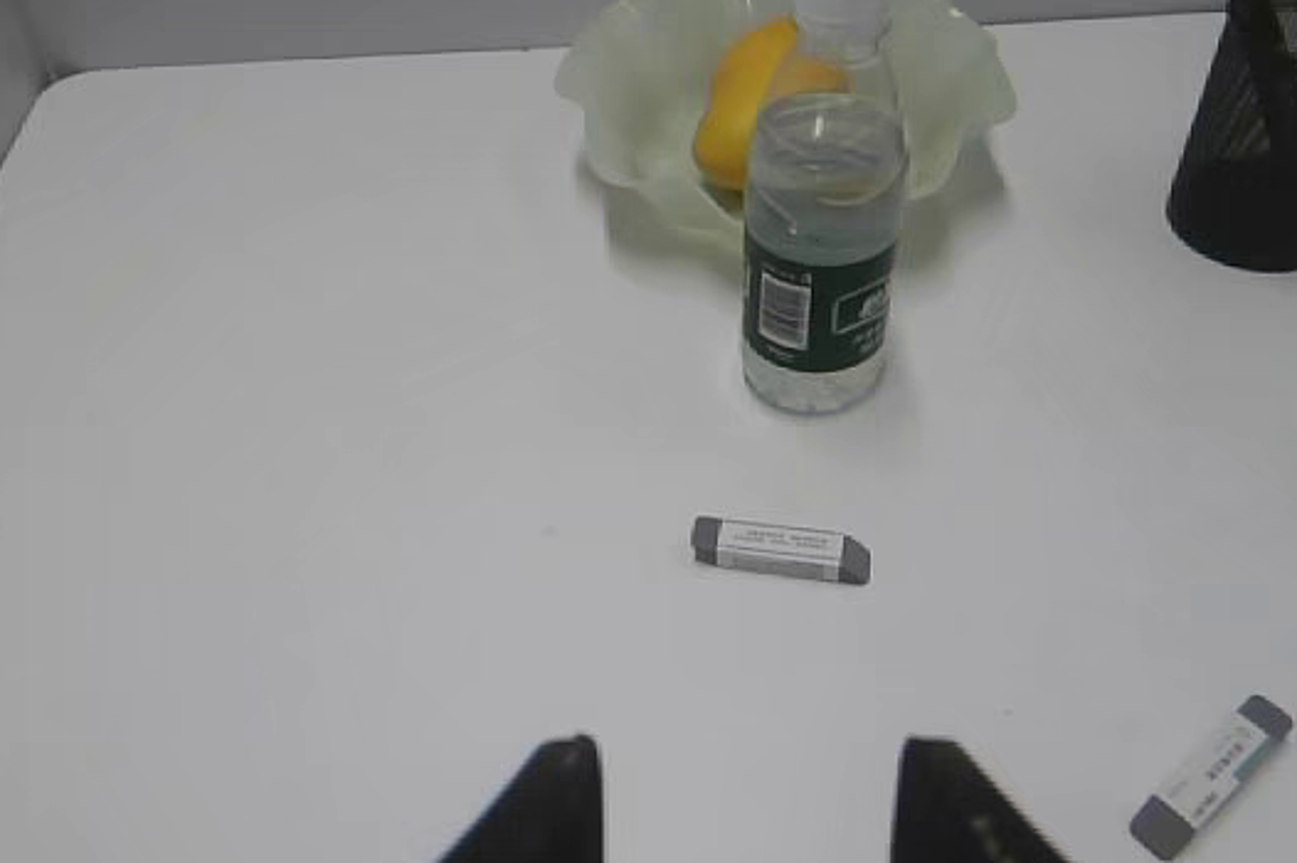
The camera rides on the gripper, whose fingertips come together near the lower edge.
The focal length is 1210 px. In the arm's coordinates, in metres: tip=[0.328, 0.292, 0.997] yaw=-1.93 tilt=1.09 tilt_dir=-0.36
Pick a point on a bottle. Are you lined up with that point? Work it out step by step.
Bottle: pixel (824, 176)
Spot straight below the gripper: below the image
Error right in the image ≈ 0.032 m
Error up in the image ≈ 0.304 m
Image right, in the arm's axes = (cos(yaw), sin(yaw)) = (cos(-1.93), sin(-1.93)) = (-0.352, -0.936)
Image up, in the arm's axes = (-sin(yaw), cos(yaw)) = (0.936, -0.352)
Move = error right × image right + error up × image up = 0.032 × (-0.352, -0.936) + 0.304 × (0.936, -0.352) = (0.273, -0.137) m
Goal = tip + move = (0.328, 0.292) + (0.273, -0.137) = (0.601, 0.155) m
Distance to move = √(0.273² + (-0.137)²) = 0.305 m
Lined up (within 0.02 m)? 0.305 ≥ 0.02, so no
